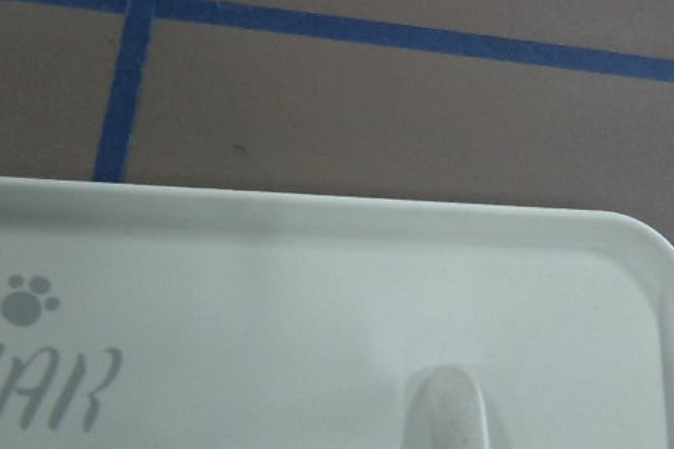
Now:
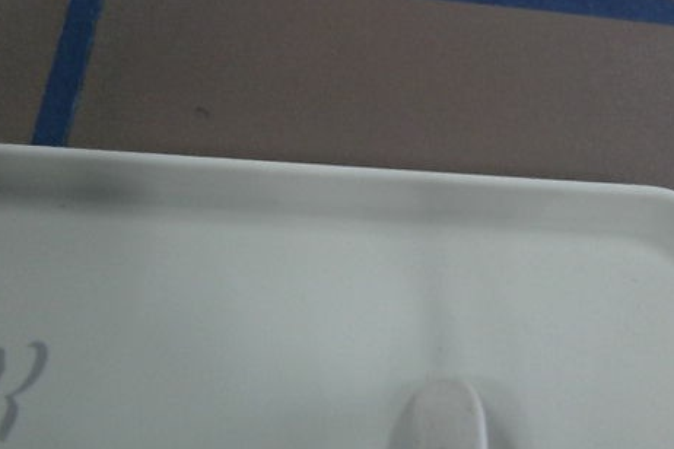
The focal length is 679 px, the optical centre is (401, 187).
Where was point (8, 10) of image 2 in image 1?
[63, 59]
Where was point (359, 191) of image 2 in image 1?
[376, 217]
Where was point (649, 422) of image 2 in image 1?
[605, 396]
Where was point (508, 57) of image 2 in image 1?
[490, 102]
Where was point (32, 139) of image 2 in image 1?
[94, 172]
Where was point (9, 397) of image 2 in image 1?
[91, 395]
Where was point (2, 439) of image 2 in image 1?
[87, 430]
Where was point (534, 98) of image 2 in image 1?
[512, 137]
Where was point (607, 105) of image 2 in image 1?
[570, 143]
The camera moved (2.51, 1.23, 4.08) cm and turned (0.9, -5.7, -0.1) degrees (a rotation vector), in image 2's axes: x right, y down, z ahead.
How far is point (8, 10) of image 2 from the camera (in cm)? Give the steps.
In image 1: (63, 59)
Lens distortion: small
Without the rotation = (63, 59) rotated by (-0.9, 5.7, 0.1) degrees = (145, 75)
Parallax in x = 145 − 8 = 137 px
Pixels from centre = 145 − 401 = -256 px
Depth = (focal length × move right − pixels from centre × move ahead) ÷ parallax = (679 × 2.51 − (-256) × 4.08) ÷ 137 = (1704.29 − (-1044.48)) ÷ 137 = 2748.77 ÷ 137 = 20.1 cm
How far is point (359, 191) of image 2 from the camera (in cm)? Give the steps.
In image 1: (376, 217)
Lens distortion: small
Without the rotation = (376, 217) rotated by (-0.9, 5.7, 0.1) degrees = (444, 228)
Parallax in x = 444 − 359 = 85 px
Pixels from centre = 444 − 401 = 43 px
Depth = (focal length × move right − pixels from centre × move ahead) ÷ parallax = (679 × 2.51 − 43 × 4.08) ÷ 85 = (1704.29 − 175.44) ÷ 85 = 1528.85 ÷ 85 = 18.0 cm
